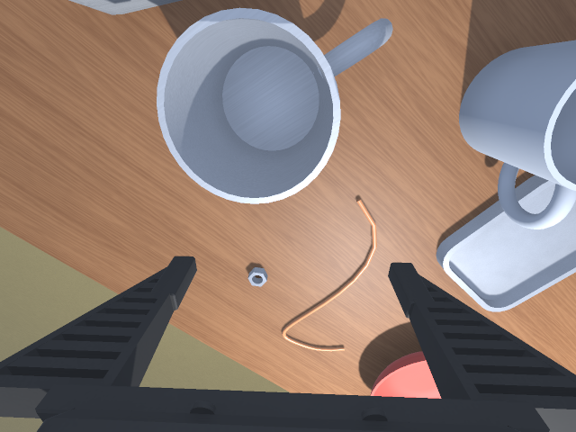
Q1. What's the distance to the tray at pixel [510, 251] from the camera position?
(A) 251 mm (B) 60 mm (C) 155 mm (D) 96 mm
A1. A

Q2. Along the viewing direction, how far away is the nut at pixel [256, 280]?
(A) 276 mm (B) 913 mm (C) 502 mm
A2. A

Q3. What's the camera depth reading for the surface at [220, 161]?
(A) 927 mm (B) 515 mm (C) 159 mm (D) 286 mm
A3. C

Q4. how far the tray at pixel [510, 251] from the mug at pixel [255, 102]
(A) 255 mm (B) 421 mm (C) 155 mm (D) 693 mm
A4. A

